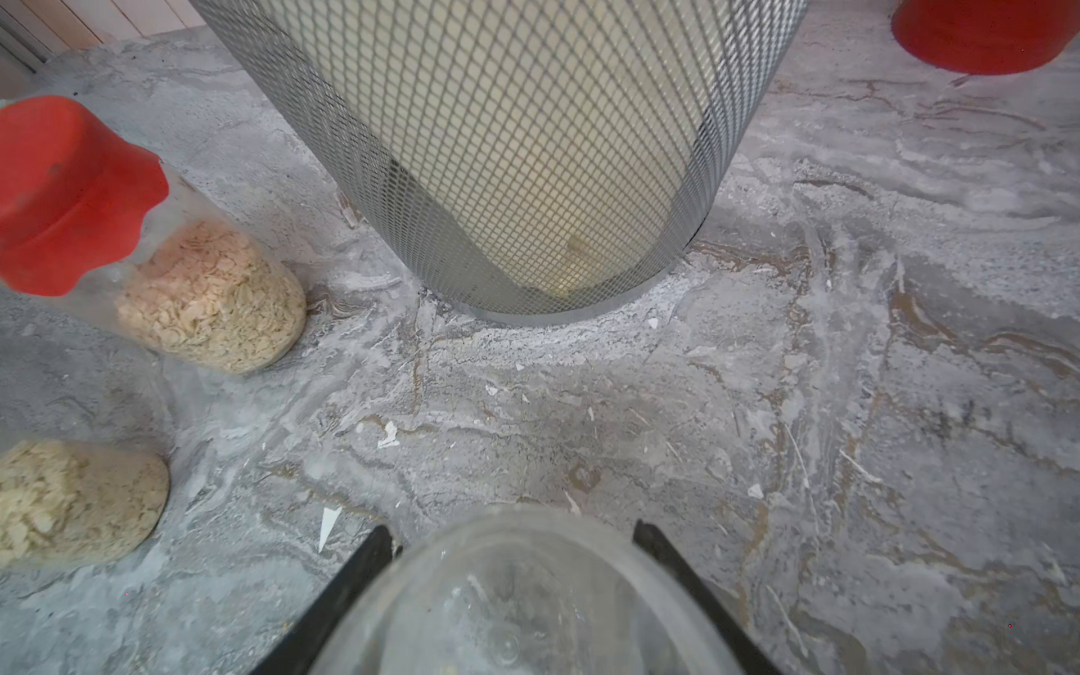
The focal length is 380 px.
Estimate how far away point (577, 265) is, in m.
0.180
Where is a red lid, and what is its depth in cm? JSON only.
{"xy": [84, 184], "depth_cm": 13.5}
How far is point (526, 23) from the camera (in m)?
0.094
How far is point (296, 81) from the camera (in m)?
0.121
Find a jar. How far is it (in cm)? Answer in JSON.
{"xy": [118, 242], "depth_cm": 14.5}
